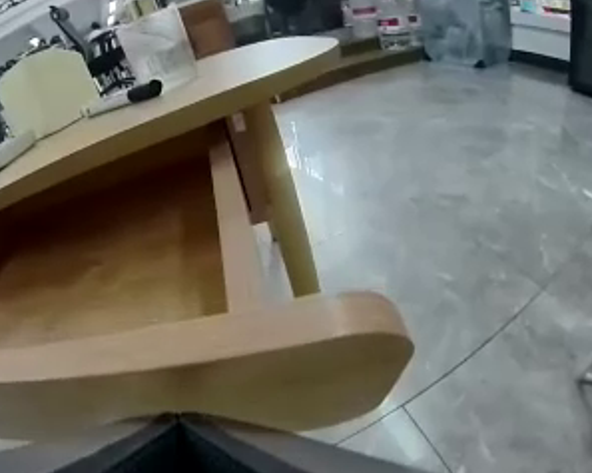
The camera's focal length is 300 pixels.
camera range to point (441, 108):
1.442 m
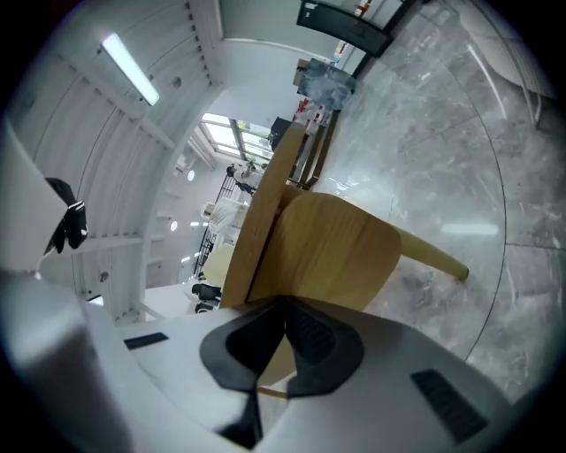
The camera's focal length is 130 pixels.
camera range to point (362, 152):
0.806 m
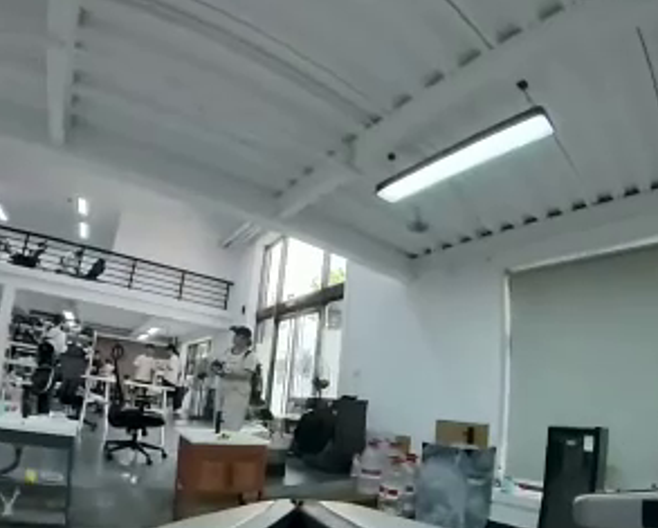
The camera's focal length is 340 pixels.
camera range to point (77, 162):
2.147 m
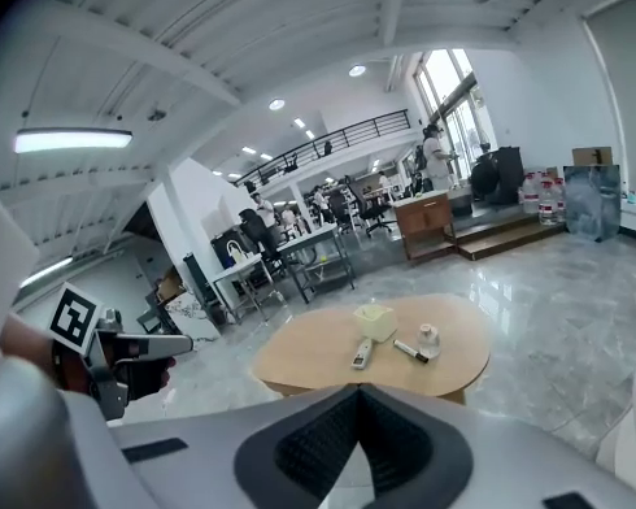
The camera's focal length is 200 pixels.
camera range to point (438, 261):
2.007 m
